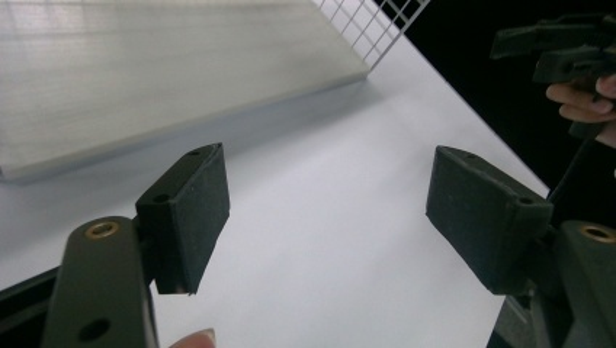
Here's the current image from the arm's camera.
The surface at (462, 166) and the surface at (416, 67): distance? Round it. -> around 20 in
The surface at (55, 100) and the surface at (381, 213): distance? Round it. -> around 11 in
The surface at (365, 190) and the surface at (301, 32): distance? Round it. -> around 8 in
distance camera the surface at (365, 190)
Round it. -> around 13 in
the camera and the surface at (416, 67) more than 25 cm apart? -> yes
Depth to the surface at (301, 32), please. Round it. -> around 15 in
